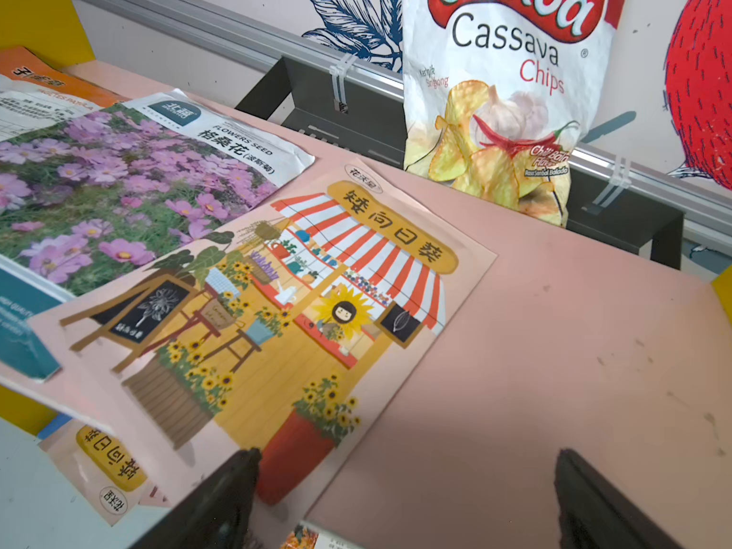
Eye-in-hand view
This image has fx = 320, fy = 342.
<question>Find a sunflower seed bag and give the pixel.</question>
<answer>(290, 317)</answer>
